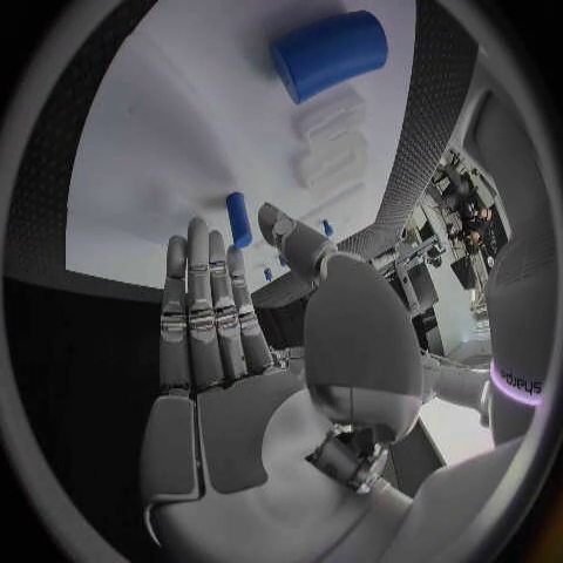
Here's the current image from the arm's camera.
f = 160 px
Work out how far the surface at (228, 178) is from the camera's viewpoint. (Unit: meters) Roughly is fine.
=> around 0.12 m
What distance is there between the surface at (167, 209) and the surface at (228, 178)? (Unit: meters) Roughly is fine.
=> around 0.06 m
Between the surface at (280, 202) and the surface at (167, 209), what's closest to the camera?
=> the surface at (167, 209)
The surface at (280, 202) to the surface at (415, 233), how far? (Unit: meters) Roughly is fine.
=> around 1.65 m
How do the surface at (197, 178) and the surface at (415, 233) compare, which is closer to the camera?
=> the surface at (197, 178)
Tell me the distance between the surface at (239, 212) and the surface at (346, 156). (Unit: meters) Roughly is fine.
=> around 0.12 m
